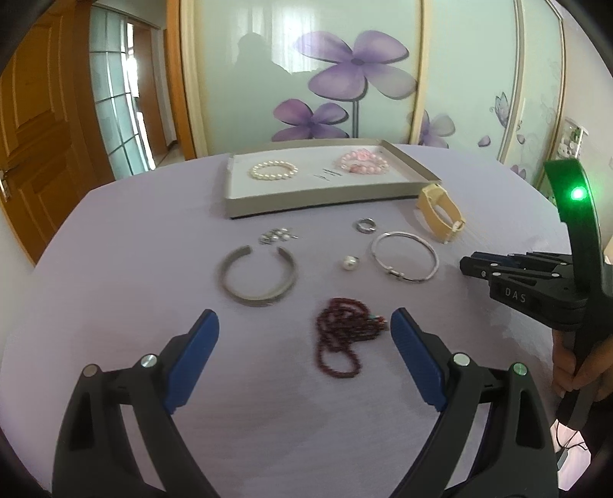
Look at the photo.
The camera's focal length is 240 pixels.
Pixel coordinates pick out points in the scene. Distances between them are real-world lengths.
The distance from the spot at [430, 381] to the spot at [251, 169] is 36 centimeters.
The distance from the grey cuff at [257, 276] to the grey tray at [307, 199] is 11 centimeters.
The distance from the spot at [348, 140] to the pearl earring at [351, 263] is 31 centimeters.
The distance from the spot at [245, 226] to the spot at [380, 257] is 15 centimeters.
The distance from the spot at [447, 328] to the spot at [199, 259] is 23 centimeters.
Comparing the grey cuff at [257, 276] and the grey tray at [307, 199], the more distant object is the grey tray.
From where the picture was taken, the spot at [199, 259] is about 22 centimeters away.
